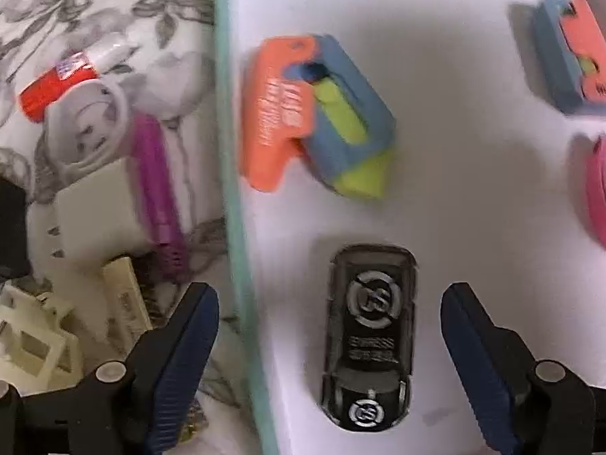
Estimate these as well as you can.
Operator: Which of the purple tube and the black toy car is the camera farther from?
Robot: purple tube
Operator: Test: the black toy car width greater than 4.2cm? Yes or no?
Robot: No
